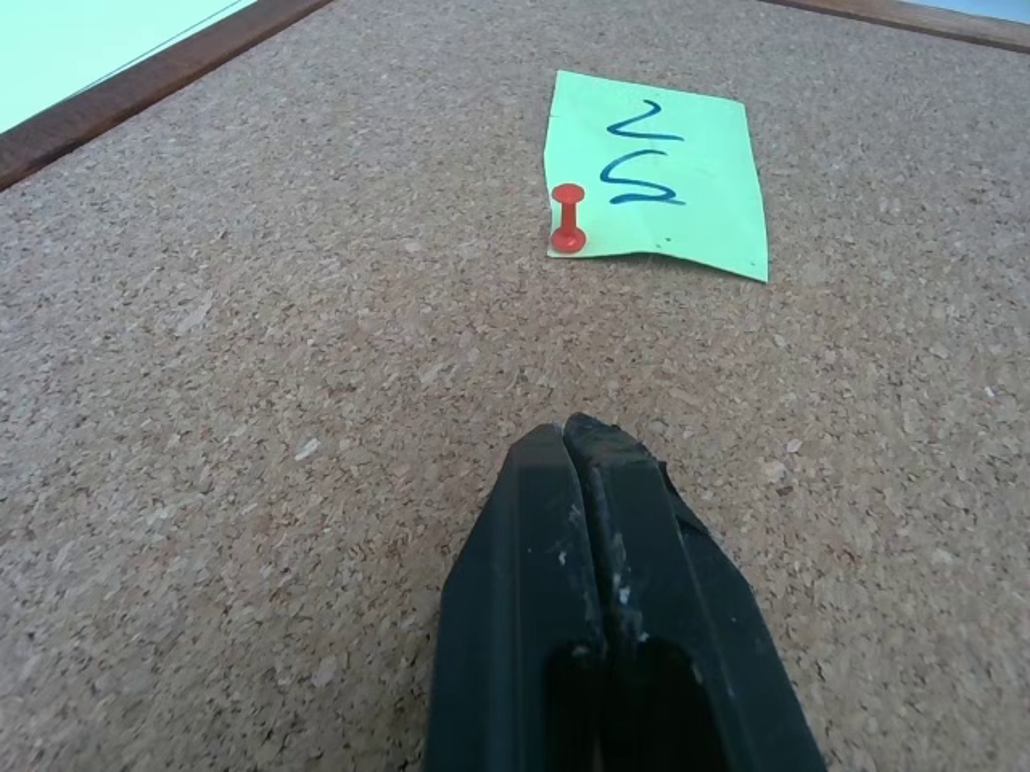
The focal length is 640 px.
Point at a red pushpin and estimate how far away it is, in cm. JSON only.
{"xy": [567, 219], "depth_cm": 13.3}
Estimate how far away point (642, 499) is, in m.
0.074
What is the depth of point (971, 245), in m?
0.142
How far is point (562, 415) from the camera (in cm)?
11.1
